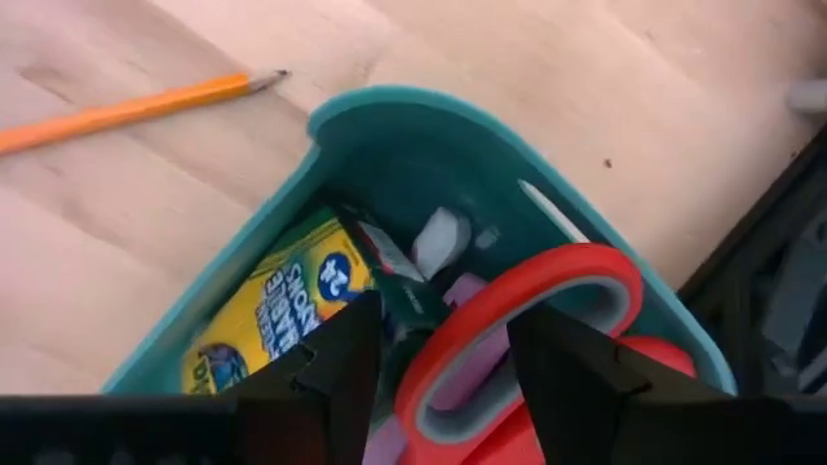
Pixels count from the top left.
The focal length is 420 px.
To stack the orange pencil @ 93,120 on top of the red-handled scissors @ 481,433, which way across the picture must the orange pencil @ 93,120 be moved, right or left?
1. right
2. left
1. right

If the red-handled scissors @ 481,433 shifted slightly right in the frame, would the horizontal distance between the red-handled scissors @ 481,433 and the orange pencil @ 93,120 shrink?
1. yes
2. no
2. no

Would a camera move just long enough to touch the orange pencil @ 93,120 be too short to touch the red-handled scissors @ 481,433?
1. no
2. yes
1. no

